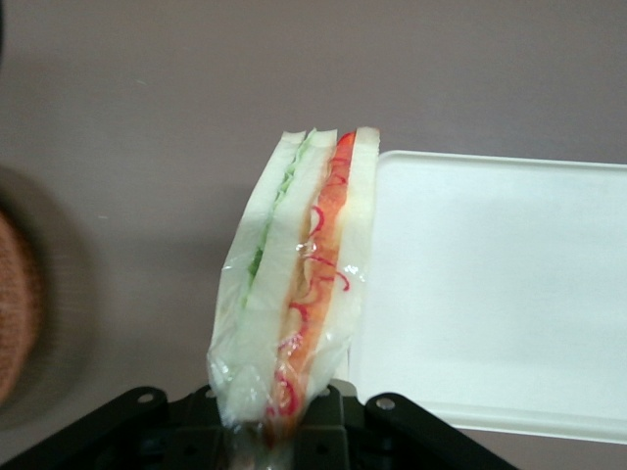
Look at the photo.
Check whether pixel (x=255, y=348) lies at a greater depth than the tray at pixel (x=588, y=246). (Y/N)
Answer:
N
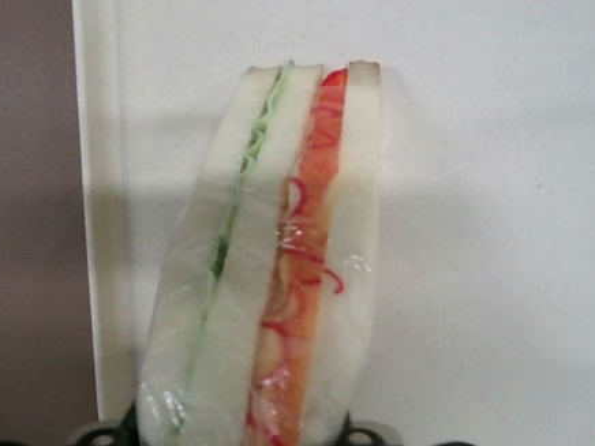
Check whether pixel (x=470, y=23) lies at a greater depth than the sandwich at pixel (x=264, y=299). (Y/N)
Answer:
Y
